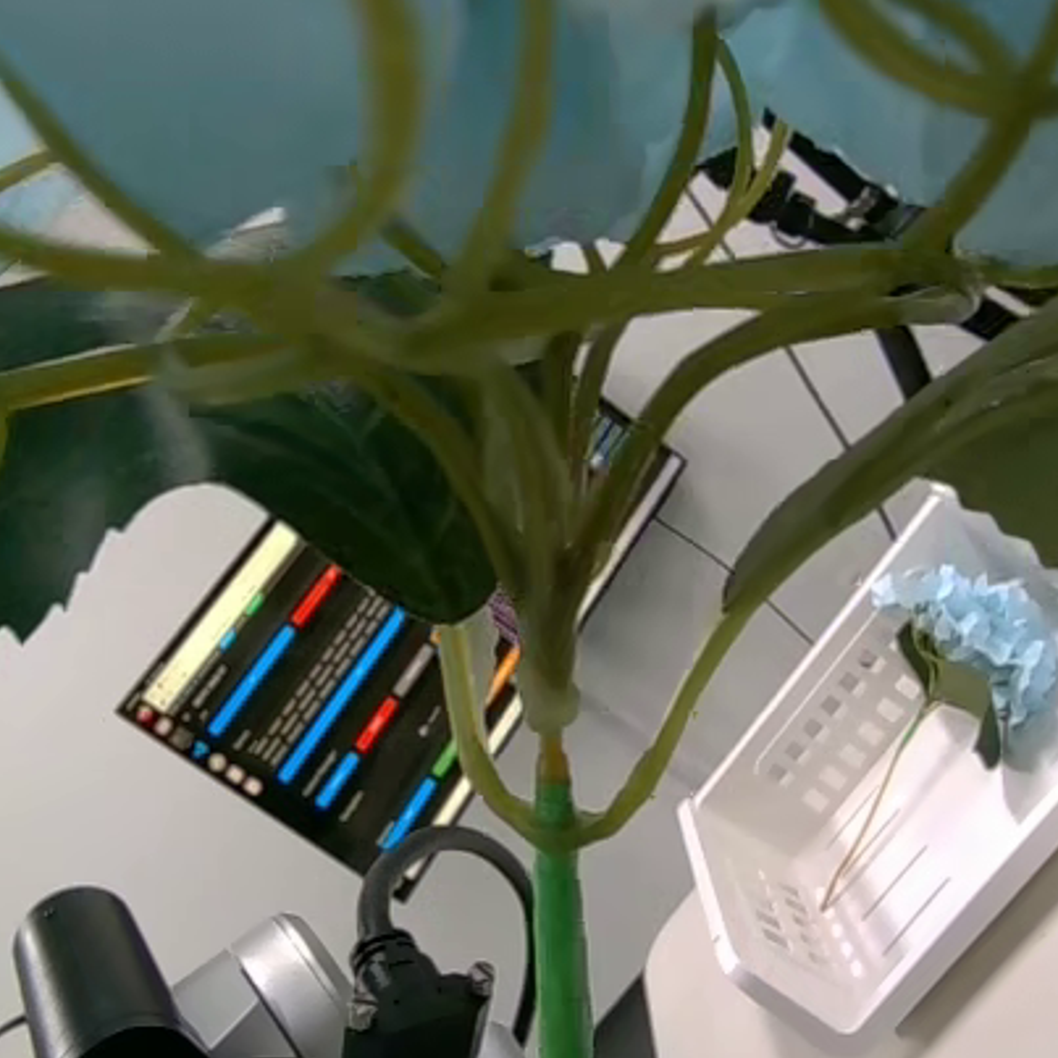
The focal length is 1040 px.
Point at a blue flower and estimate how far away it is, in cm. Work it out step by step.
Location: (1001, 634)
Opposite edges: (948, 661), (1019, 583)
Size in pixels = √((1019 − 948)² + (661 − 583)²) = 105 px
Real size ≈ 8.0 cm
Depth = focal length × real size / size in pixels = 1040 × 8.0 / 105 = 79.2 cm
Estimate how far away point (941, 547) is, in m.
0.852
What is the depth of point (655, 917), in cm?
270.4
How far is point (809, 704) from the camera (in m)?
0.885
